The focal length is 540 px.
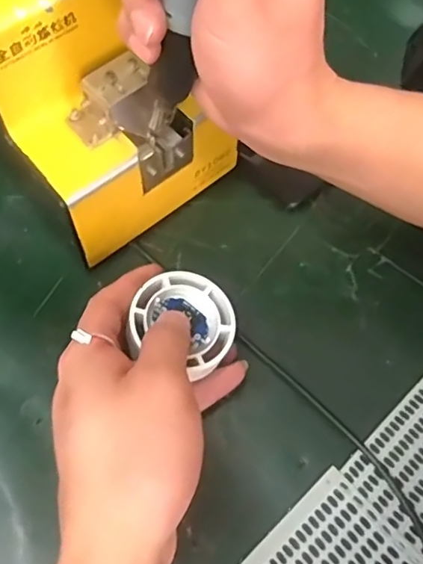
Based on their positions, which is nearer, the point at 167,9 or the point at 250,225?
the point at 167,9

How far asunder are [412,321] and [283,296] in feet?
0.241

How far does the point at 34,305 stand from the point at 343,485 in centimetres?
19.3

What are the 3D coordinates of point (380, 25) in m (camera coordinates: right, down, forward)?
(0.143, -0.219, 0.454)

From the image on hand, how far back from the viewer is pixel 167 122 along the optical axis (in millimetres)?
281

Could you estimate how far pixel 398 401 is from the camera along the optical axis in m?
0.303

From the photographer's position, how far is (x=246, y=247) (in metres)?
0.339

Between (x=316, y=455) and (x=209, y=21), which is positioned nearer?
(x=209, y=21)

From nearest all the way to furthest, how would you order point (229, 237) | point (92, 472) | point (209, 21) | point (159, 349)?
point (209, 21) → point (92, 472) → point (159, 349) → point (229, 237)

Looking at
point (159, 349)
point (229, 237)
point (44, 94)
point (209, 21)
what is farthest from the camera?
point (229, 237)

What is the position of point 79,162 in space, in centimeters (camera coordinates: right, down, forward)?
(-6.9, -6.2, 26.9)

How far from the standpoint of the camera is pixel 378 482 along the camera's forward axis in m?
0.282

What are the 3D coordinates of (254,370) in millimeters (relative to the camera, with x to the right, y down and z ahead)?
(23, 48, 305)

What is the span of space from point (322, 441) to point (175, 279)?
112 millimetres

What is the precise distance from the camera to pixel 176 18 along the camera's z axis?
20.6cm

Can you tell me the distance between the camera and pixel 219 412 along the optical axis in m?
0.295

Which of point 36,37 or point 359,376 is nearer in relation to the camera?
point 36,37

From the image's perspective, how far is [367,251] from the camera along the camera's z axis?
1.118ft

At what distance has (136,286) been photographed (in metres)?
0.281

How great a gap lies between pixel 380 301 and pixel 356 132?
0.412 feet

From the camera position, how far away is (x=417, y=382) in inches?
12.11

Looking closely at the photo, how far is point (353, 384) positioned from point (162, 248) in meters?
0.135

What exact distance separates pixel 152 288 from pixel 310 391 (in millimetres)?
101
